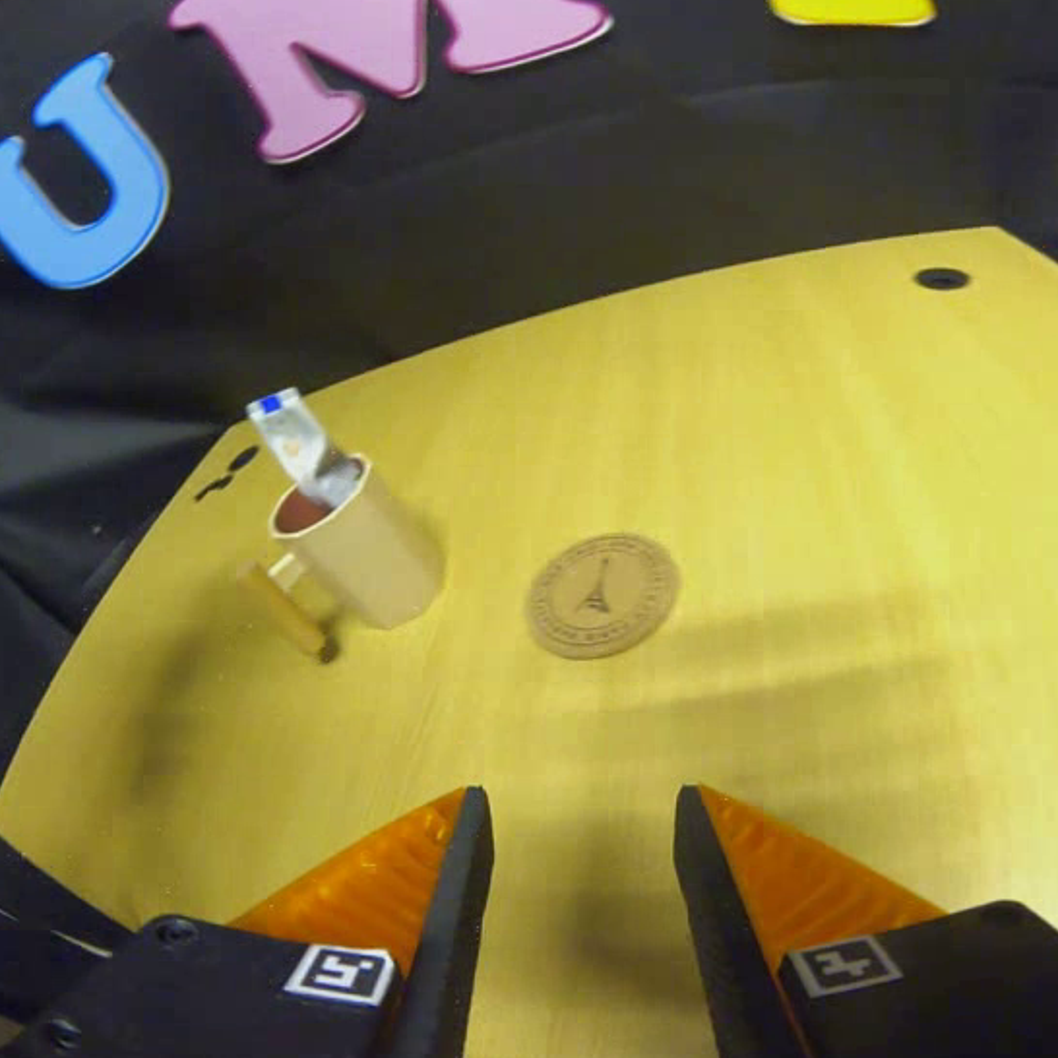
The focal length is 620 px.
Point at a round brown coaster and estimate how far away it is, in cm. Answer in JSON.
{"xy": [599, 593], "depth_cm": 35.3}
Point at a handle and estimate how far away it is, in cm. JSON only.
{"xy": [289, 611], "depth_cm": 38.1}
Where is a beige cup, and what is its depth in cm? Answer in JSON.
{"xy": [365, 541], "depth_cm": 36.2}
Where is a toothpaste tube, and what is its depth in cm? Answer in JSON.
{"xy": [289, 440], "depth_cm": 35.6}
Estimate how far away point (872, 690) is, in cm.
23.6
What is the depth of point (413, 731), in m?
0.327
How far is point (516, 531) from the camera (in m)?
0.431
